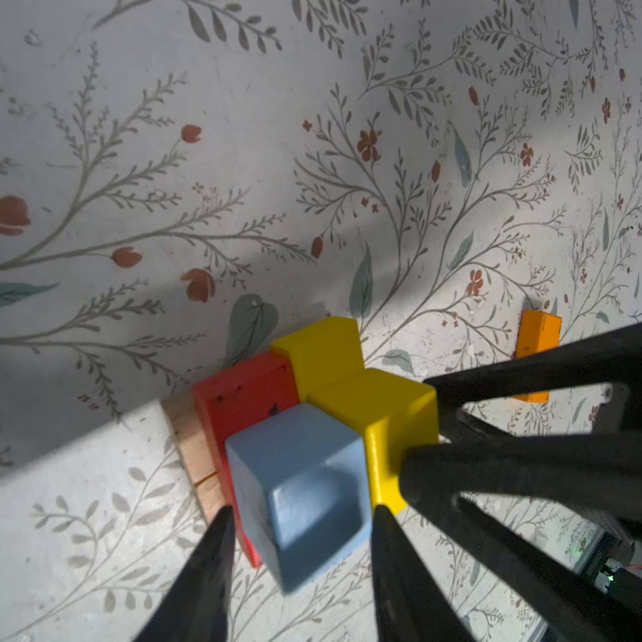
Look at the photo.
fingertip-to-light-blue cube at pixel (305, 478) distance ... 1.7cm.
